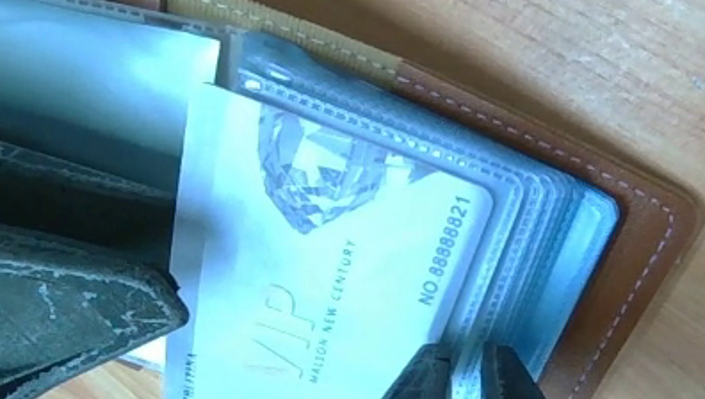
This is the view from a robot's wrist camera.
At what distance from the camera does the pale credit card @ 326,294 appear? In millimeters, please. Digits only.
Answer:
144
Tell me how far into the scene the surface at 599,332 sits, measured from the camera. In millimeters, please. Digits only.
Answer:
136
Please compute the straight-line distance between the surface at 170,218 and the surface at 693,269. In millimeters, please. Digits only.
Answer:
95
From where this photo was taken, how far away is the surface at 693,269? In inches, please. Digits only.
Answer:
5
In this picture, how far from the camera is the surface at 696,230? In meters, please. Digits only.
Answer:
0.12
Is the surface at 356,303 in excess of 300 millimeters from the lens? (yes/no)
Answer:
No.
